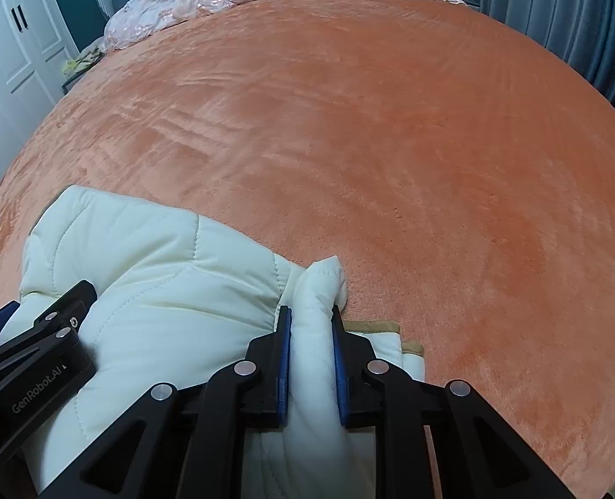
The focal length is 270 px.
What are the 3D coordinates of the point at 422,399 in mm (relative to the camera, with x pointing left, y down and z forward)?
(-34, 44, 66)

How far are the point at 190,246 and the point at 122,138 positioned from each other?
0.25m

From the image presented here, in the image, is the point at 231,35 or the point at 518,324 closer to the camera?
the point at 518,324

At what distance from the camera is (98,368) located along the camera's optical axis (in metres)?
0.08

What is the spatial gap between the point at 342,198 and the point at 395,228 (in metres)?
0.04

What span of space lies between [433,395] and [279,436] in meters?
0.05

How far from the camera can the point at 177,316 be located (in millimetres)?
95

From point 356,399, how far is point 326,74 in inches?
11.40

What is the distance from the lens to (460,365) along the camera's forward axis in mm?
102

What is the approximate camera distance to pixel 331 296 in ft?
0.36

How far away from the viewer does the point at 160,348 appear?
0.278 ft

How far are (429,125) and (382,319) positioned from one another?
16.0 centimetres

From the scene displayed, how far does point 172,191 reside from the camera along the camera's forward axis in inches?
7.25

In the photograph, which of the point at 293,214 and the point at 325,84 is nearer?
the point at 293,214

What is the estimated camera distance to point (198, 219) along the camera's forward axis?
122 millimetres

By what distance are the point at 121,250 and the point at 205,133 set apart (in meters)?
0.15

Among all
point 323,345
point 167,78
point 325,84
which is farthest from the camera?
point 167,78

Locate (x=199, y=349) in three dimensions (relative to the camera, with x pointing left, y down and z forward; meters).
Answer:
(0.039, 0.037, 0.088)

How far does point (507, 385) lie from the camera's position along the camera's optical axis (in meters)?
0.09

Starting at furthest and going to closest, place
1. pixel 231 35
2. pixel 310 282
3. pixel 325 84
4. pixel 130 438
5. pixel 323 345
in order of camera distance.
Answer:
pixel 231 35 > pixel 325 84 > pixel 310 282 > pixel 323 345 > pixel 130 438

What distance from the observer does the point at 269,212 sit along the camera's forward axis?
0.530 ft

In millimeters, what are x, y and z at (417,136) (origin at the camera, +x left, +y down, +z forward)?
(-83, -85, 180)

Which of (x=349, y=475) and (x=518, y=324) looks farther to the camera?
(x=518, y=324)
